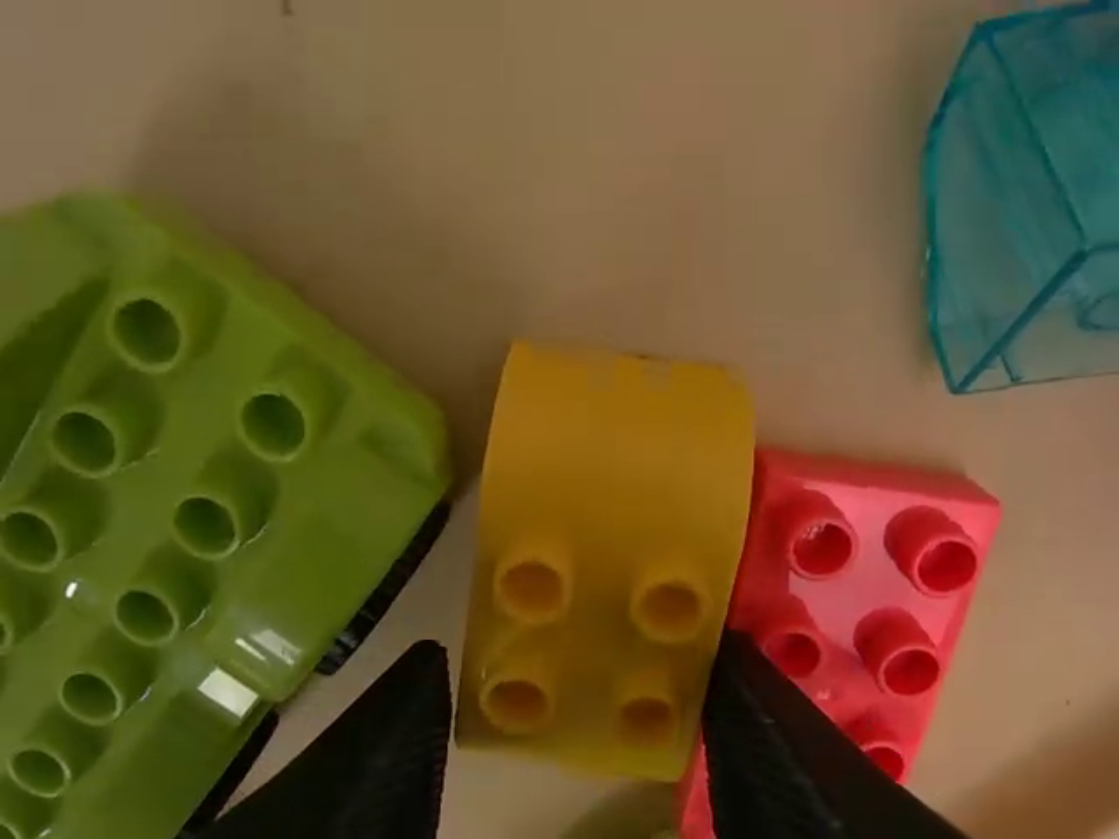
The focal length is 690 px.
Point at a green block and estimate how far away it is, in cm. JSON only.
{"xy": [210, 509], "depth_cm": 8.1}
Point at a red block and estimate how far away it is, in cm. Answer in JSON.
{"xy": [883, 603], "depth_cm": 9.4}
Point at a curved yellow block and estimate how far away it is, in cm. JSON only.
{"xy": [612, 448], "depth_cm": 7.8}
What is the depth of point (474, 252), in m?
0.09
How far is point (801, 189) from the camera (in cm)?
8.8
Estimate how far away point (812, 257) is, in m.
0.09
